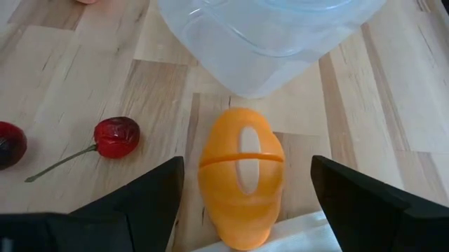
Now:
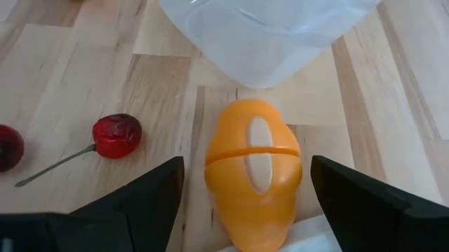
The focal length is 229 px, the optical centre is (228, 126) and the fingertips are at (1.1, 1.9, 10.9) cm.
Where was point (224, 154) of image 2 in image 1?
[217, 158]
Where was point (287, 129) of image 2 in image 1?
[274, 138]
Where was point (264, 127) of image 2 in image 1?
[253, 135]
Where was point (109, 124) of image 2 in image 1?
[110, 127]
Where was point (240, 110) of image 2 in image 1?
[233, 118]
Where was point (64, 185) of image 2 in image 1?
[64, 183]
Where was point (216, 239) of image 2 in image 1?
[206, 235]
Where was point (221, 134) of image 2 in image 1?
[214, 140]
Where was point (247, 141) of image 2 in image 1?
[238, 148]
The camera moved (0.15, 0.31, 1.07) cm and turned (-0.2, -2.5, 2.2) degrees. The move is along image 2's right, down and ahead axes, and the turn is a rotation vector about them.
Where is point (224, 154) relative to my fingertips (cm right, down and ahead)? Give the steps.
Same point in image 1: (217, 158)
Lens distortion: small
Corrected for the turn = (217, 158) rotated by (0.2, 2.5, -2.2) degrees = (228, 157)
Disparity in x = 228 − 224 = 4 px, too small to triangulate
Depth ≈ 9.2 cm
Right of the camera = (x − centre x) × depth / focal length = (224 − 228) × 9.2 / 229 = -0.2 cm
Down from the camera = (y − centre y) × depth / focal length = (154 − 126) × 9.2 / 229 = 1.1 cm
From the fingertips = (right, down, depth) − fingertips = (-0.2, 1.1, 9.2) − (1.1, 1.9, 10.9) = (-1.3, -0.8, -1.7) cm
If I closed now, would that point be between the fingertips? maybe
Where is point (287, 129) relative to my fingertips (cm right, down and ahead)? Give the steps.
Same point in image 1: (274, 138)
Lens distortion: small
Corrected for the turn = (274, 138) rotated by (0.2, 2.5, -2.2) degrees = (285, 135)
Disparity in y = 135 − 129 = 6 px, too small to triangulate
Depth ≈ 10.0 cm
Right of the camera = (x − centre x) × depth / focal length = (287 − 228) × 10.0 / 229 = 2.6 cm
Down from the camera = (y − centre y) × depth / focal length = (129 − 126) × 10.0 / 229 = 0.1 cm
From the fingertips = (right, down, depth) − fingertips = (2.6, 0.1, 10.0) − (1.1, 1.9, 10.9) = (1.5, -1.8, -0.9) cm
If I closed now, would that point be between the fingertips? no
